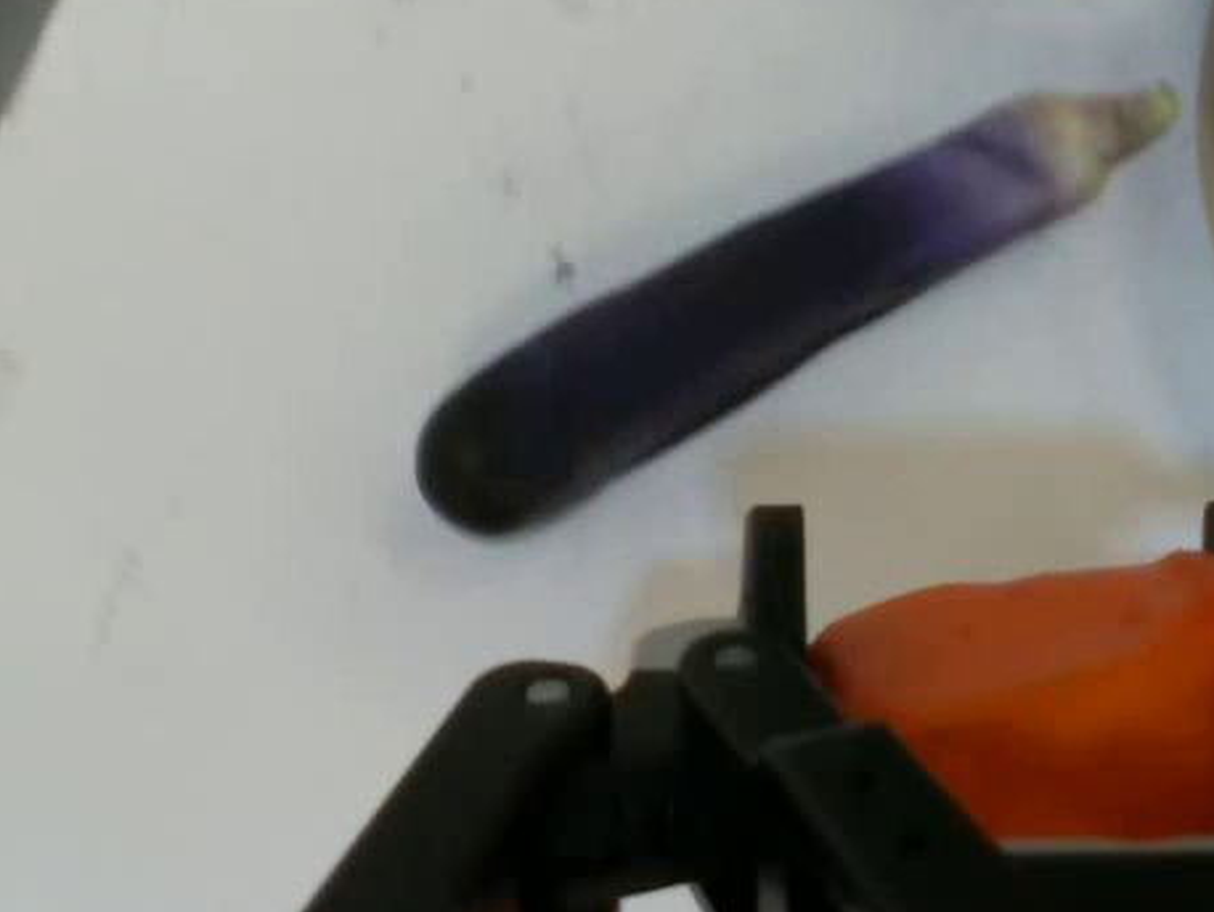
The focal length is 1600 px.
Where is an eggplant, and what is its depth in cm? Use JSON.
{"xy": [743, 319], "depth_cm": 37.5}
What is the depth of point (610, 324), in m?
0.38
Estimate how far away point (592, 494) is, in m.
0.42
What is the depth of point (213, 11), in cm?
47.0
